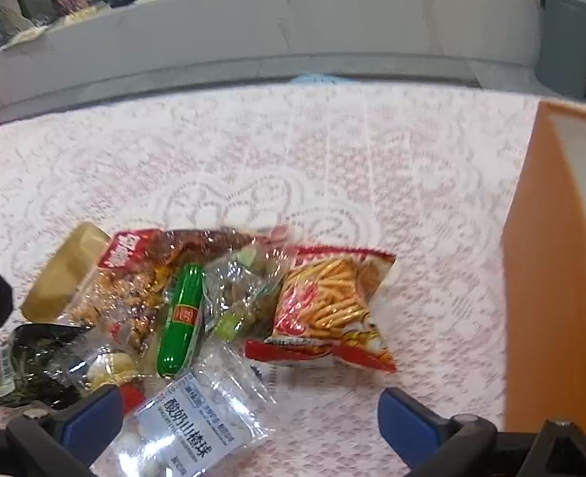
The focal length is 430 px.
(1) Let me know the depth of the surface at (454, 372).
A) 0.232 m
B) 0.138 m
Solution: A) 0.232 m
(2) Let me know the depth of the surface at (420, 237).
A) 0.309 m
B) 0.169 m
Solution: A) 0.309 m
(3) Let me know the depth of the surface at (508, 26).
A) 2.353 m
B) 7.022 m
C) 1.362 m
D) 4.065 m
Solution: C) 1.362 m
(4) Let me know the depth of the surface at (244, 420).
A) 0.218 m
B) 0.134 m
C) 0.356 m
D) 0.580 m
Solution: A) 0.218 m
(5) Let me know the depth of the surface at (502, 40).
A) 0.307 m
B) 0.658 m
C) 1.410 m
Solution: C) 1.410 m
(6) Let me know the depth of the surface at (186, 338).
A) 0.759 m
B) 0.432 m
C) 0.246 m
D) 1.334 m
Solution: C) 0.246 m
